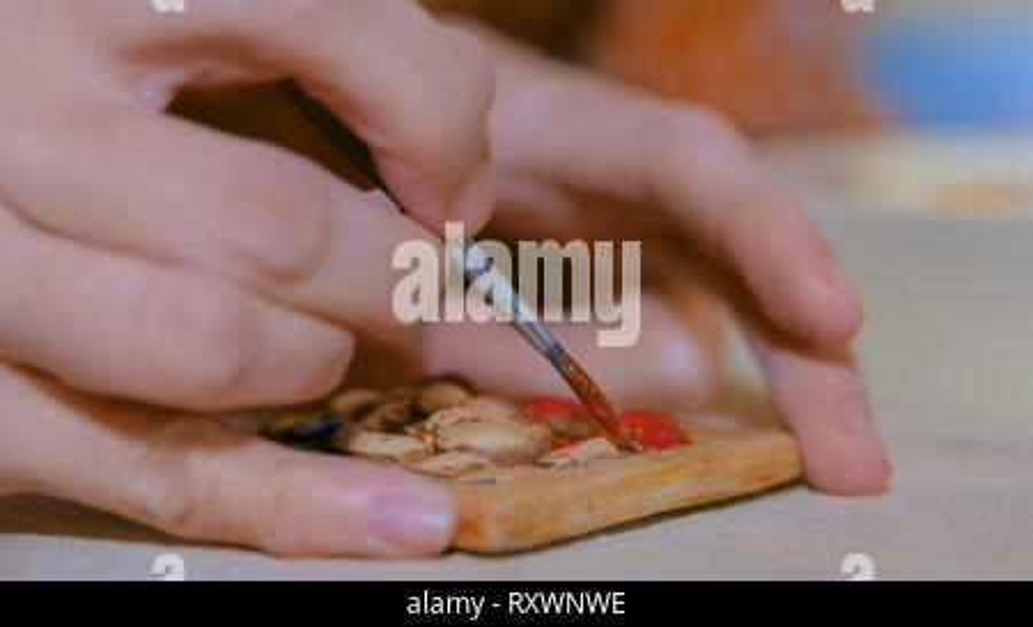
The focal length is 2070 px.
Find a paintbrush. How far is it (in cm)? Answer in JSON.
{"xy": [474, 272], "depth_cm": 30.0}
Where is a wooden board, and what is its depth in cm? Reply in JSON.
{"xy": [618, 490], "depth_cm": 29.3}
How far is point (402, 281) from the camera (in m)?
0.289
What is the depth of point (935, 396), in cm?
43.2
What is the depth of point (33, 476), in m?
0.289
